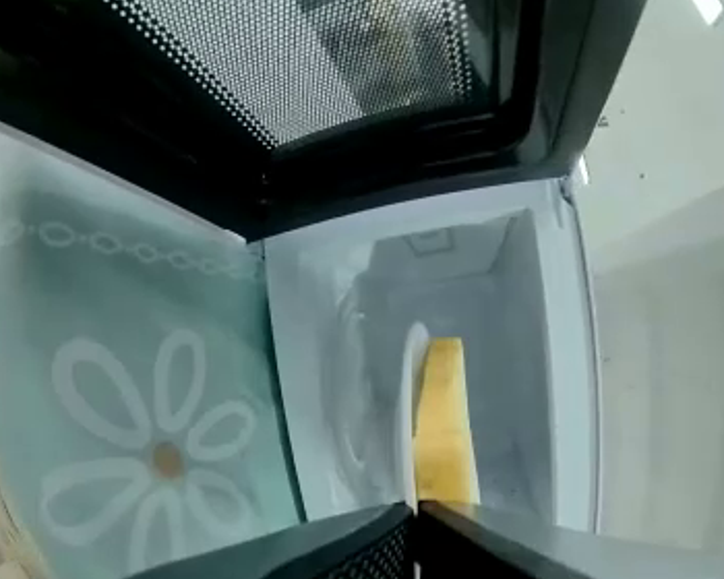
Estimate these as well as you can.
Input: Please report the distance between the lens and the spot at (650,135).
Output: 2.48 m
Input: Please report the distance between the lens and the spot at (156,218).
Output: 0.19 m
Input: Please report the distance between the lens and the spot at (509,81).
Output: 0.12 m
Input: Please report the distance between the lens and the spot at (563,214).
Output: 0.18 m
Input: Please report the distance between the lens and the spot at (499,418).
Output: 0.41 m
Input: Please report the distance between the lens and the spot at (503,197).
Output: 0.20 m
